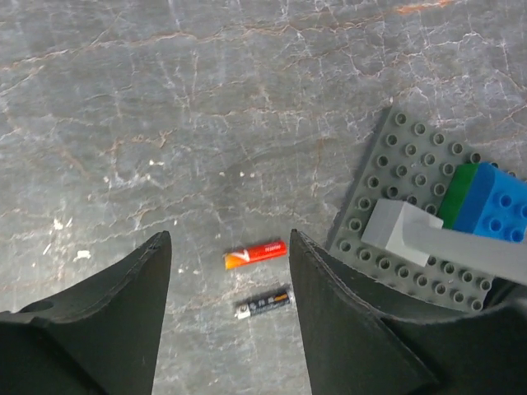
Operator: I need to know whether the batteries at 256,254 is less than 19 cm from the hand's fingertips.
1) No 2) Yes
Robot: 2
